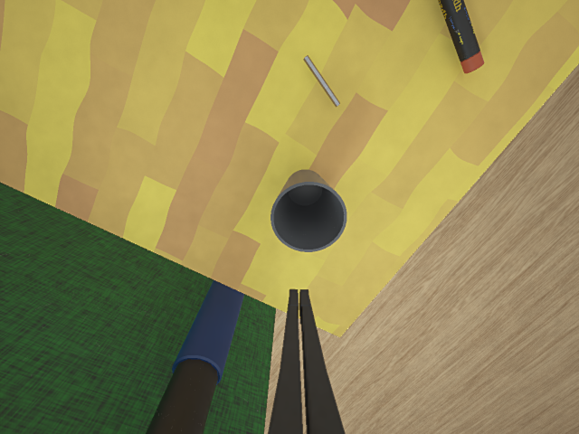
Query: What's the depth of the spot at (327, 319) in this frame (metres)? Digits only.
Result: 0.440
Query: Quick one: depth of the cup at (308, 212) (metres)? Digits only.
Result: 0.339
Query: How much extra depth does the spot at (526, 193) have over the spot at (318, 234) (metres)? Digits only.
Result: 0.804
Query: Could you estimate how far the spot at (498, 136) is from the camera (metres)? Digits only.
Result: 0.323
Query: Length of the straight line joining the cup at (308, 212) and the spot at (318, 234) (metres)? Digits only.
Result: 0.057
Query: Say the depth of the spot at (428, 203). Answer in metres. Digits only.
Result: 0.358
